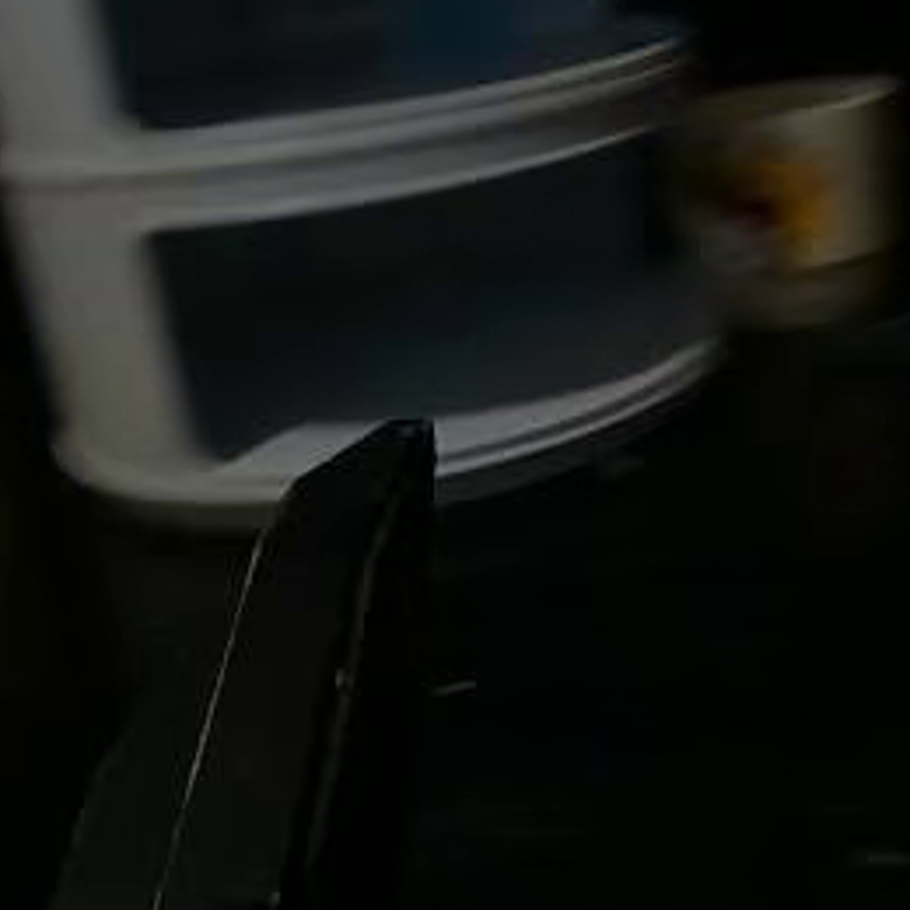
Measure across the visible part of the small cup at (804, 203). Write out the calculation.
Actual size ≈ 7.7 cm
Endpoints: (684, 203), (890, 203)
Size in pixels = 890 - 684 = 206 px
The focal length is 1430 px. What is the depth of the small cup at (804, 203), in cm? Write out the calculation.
Depth = focal length · actual size / size in pixels = 1430 · 7.7 / 206 = 53.5 cm
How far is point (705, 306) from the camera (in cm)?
50.9
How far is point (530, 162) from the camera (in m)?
0.409
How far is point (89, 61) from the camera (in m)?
0.402
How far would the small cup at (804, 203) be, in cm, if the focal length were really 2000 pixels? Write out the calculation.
Depth = focal length · actual size / size in pixels = 2000 · 7.7 / 206 = 74.8 cm
